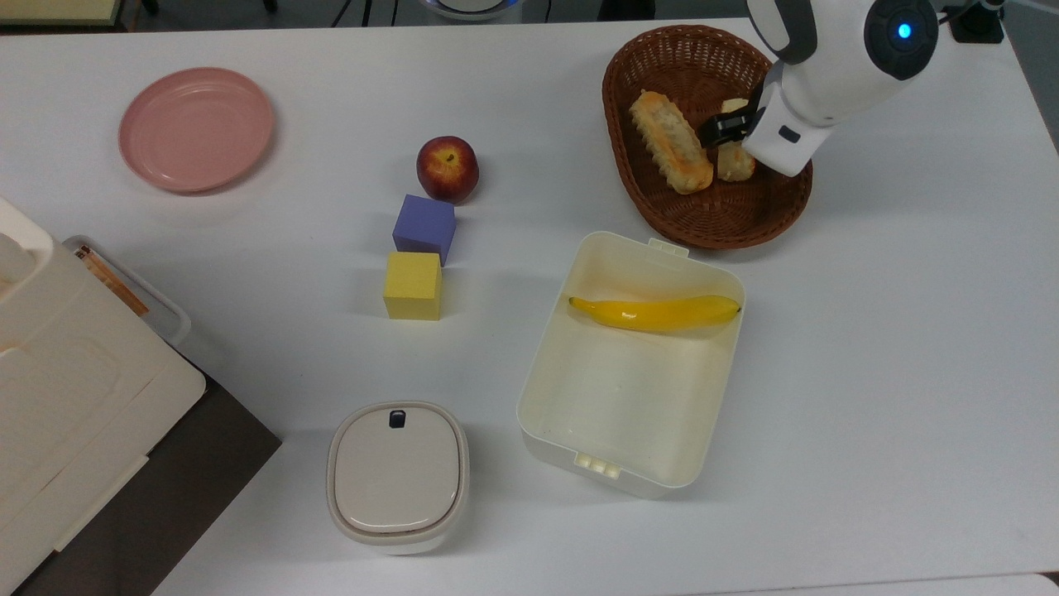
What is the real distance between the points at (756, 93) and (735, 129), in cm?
8.1
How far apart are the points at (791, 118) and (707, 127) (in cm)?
14.1
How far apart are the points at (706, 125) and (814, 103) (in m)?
0.182
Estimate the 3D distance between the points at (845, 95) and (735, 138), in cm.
22.9
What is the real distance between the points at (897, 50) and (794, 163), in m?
0.163
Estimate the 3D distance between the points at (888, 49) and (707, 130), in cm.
28.0
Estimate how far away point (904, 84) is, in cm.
61.8
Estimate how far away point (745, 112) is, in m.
0.828
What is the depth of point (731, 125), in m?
0.838
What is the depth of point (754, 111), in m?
0.805
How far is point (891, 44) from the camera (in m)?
0.595
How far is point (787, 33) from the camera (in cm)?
64.6
